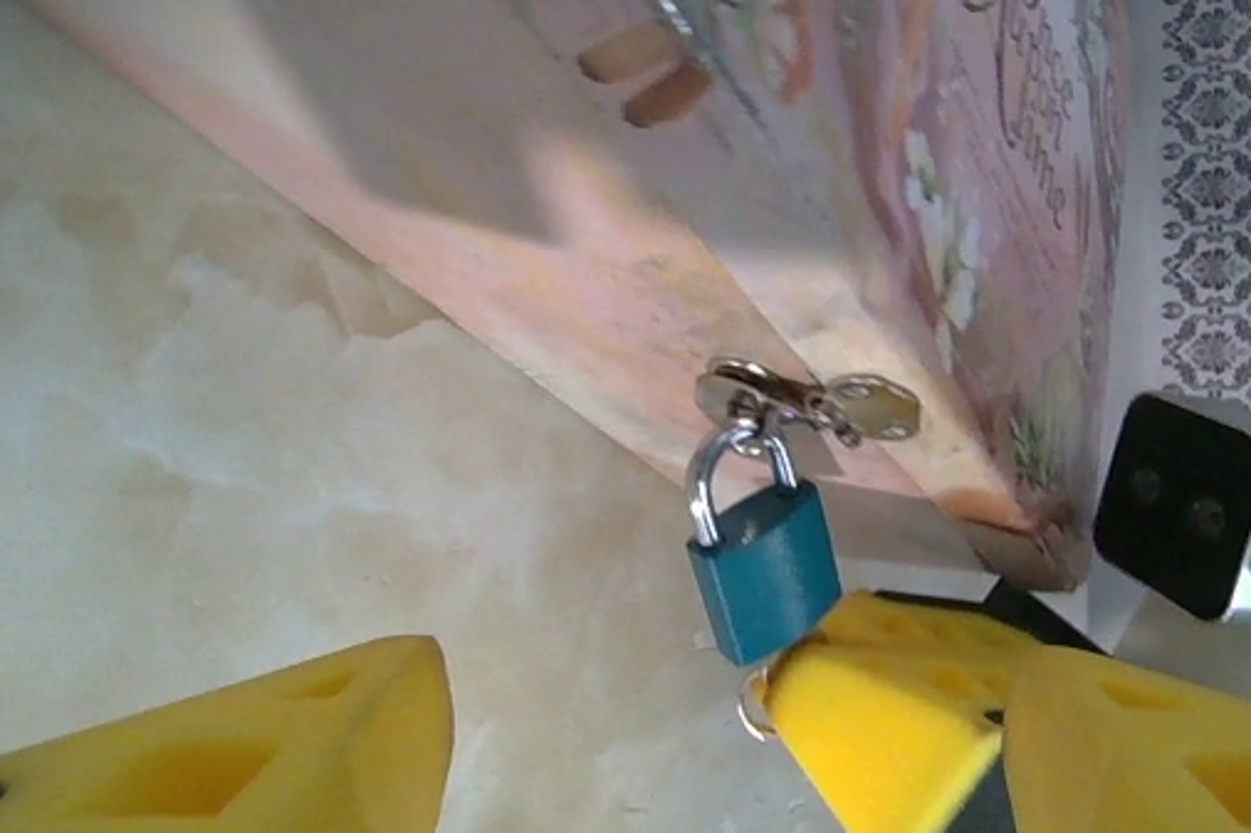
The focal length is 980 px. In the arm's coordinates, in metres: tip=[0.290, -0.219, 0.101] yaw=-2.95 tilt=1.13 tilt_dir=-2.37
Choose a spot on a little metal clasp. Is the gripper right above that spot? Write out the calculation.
Little metal clasp: pixel (809, 399)
Spot straight below the gripper: (196, 598)
Error right in the picture ≈ 0.057 m
Error up in the picture ≈ 0.029 m
Picture right, in the arm's axes = (cos(yaw), sin(yaw)) = (cos(-2.95), sin(-2.95)) = (-0.982, -0.190)
Picture up, in the arm's axes = (-sin(yaw), cos(yaw)) = (0.190, -0.982)
Move = error right × picture right + error up × picture up = 0.057 × (-0.982, -0.190) + 0.029 × (0.190, -0.982) = (-0.050, -0.039) m
New position = tip + move = (0.290, -0.219) + (-0.050, -0.039) = (0.240, -0.258) m
Length of the move = √((-0.050)² + (-0.039)²) = 0.063 m
Lined up (within 0.02 m)? 0.063 ≥ 0.02, so no
